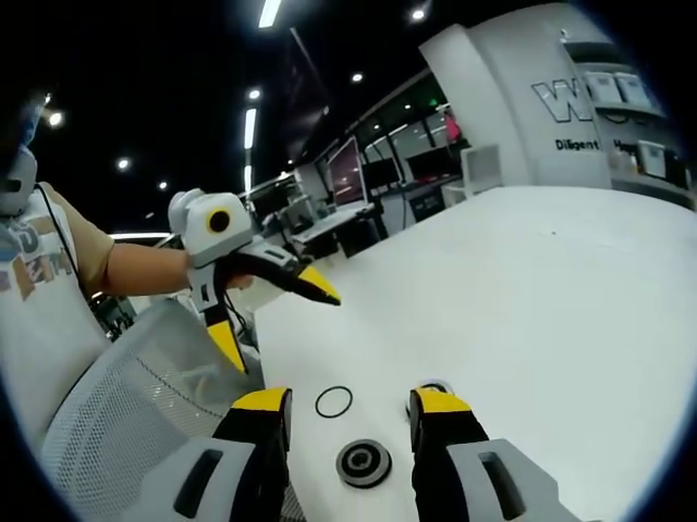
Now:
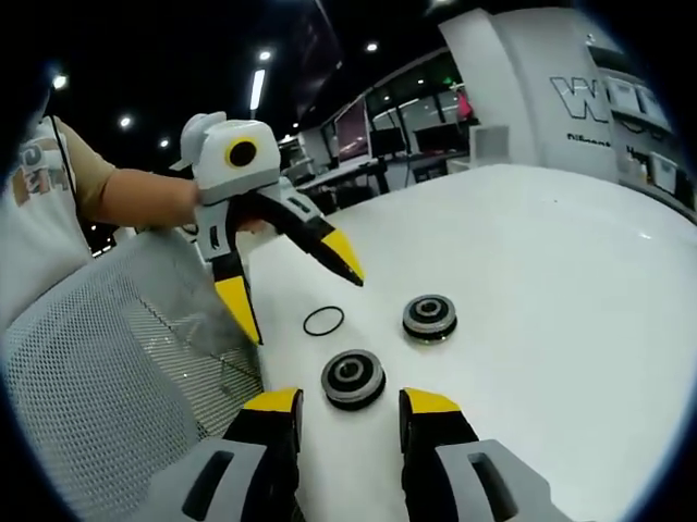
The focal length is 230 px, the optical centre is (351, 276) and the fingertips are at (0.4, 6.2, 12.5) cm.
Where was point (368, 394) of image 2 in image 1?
[377, 477]
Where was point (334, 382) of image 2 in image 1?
[348, 469]
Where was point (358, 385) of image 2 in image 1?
[369, 471]
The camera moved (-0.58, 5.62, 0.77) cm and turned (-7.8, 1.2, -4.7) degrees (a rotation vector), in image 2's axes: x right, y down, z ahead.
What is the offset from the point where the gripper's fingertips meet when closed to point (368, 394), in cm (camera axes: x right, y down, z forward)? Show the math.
Same point in image 1: (377, 477)
Lens distortion: too large to triangulate
Estimated depth ≈ 12.7 cm
Right of the camera ≈ 1.0 cm
Down from the camera ≈ 7.2 cm
From the fingertips = (right, down, depth) − fingertips = (1.0, 7.2, 12.7) − (0.4, 6.2, 12.5) = (0.6, 1.0, 0.2) cm
Between the fingers? maybe
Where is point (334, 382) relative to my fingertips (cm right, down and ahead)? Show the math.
Same point in image 1: (348, 469)
Lens distortion: too large to triangulate
Estimated depth ≈ 13.8 cm
Right of the camera ≈ -1.1 cm
Down from the camera ≈ 6.9 cm
From the fingertips = (right, down, depth) − fingertips = (-1.1, 6.9, 13.8) − (0.4, 6.2, 12.5) = (-1.5, 0.7, 1.3) cm
Between the fingers? maybe
